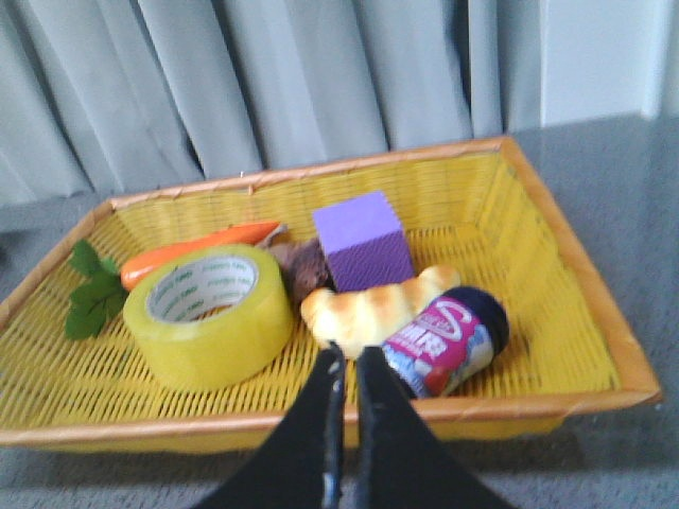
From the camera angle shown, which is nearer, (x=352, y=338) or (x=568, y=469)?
(x=568, y=469)

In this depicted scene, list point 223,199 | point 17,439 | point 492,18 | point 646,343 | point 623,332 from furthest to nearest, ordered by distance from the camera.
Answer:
point 492,18
point 223,199
point 646,343
point 17,439
point 623,332

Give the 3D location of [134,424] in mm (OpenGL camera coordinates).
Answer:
(-102, -88, -254)

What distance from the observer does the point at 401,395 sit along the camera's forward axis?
0.291 ft

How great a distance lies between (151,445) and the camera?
284 mm

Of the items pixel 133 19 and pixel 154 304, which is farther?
pixel 133 19

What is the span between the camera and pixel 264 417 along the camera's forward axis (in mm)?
238

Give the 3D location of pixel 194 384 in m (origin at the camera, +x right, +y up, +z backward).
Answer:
(-0.100, -0.095, -0.351)

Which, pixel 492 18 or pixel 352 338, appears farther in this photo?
pixel 492 18

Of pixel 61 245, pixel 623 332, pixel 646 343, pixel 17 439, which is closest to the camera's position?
pixel 623 332

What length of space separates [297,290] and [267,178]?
13.2cm

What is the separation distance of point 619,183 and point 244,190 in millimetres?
351

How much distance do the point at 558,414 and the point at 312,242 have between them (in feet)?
0.841

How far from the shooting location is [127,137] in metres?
0.632

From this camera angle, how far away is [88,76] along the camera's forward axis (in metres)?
0.586

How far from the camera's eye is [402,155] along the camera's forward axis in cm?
45.6

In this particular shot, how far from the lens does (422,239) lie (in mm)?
454

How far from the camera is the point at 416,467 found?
6.9 centimetres

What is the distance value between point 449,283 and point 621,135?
0.351 meters

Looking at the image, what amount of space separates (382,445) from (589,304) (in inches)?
8.71

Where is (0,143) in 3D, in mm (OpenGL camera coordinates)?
(-435, 127, -664)

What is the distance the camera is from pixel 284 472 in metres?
0.070

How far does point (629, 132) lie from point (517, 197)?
28.1cm
